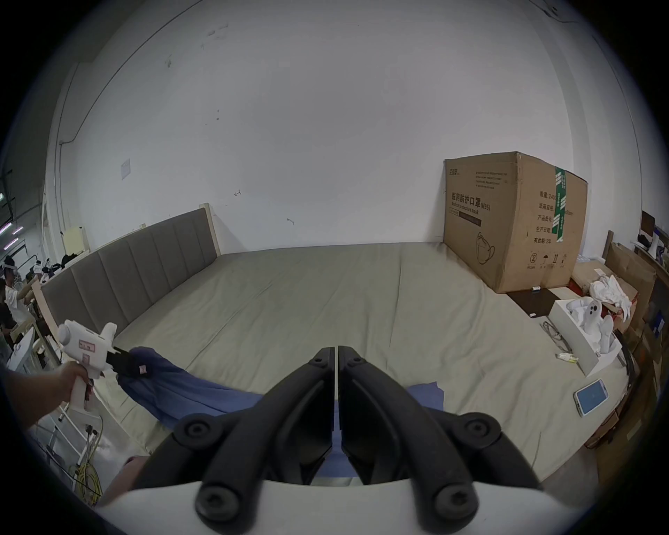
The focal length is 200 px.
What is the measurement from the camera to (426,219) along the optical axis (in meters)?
1.06

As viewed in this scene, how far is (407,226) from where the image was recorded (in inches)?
42.94

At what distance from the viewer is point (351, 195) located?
41.39 inches

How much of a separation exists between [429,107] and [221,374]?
1.44 m

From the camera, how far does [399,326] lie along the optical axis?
0.49m

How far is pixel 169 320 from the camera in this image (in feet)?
1.86

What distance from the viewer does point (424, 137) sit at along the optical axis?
2.818 ft

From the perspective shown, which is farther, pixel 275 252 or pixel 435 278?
pixel 275 252

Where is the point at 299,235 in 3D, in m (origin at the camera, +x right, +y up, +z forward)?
(-0.214, 0.195, 1.184)

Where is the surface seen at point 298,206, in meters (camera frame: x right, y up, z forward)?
(-0.211, 0.358, 1.109)

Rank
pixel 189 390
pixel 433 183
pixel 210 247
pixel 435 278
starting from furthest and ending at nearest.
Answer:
pixel 210 247, pixel 433 183, pixel 435 278, pixel 189 390

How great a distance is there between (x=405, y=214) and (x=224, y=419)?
116.5cm

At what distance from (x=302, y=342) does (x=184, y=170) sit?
1473 mm

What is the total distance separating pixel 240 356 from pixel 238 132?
3.994 feet

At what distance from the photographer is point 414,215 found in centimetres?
105.9

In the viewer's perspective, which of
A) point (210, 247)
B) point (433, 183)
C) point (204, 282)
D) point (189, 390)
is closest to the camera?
point (189, 390)

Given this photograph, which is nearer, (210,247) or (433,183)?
(433,183)

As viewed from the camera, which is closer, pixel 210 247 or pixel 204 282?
pixel 204 282

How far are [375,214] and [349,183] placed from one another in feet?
0.75

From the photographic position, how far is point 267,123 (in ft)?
2.98

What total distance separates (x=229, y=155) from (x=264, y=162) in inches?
10.32

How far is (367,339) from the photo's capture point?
1.516 ft

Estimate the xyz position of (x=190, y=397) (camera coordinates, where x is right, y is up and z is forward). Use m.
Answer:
(-0.309, -0.279, 0.288)
